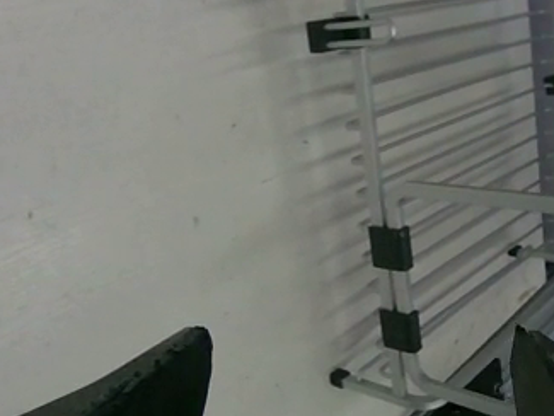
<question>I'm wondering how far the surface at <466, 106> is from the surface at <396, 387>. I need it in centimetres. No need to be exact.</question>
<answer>29 centimetres</answer>
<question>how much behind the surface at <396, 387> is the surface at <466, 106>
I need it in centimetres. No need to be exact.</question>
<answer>15 centimetres</answer>
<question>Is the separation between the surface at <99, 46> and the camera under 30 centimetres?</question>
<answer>No</answer>
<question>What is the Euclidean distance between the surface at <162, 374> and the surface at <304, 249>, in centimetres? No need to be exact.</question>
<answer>39 centimetres</answer>
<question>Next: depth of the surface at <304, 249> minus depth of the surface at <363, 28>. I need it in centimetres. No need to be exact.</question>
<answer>10 centimetres</answer>
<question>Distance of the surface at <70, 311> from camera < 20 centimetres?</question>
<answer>No</answer>
